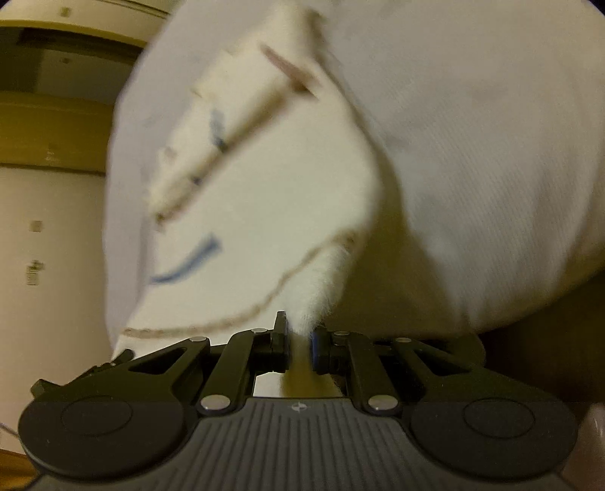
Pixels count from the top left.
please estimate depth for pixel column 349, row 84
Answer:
25.5 centimeters
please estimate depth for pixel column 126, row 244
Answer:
79.6 centimeters
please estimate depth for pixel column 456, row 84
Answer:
18.3 centimeters
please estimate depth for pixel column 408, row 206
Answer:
21.7 centimeters
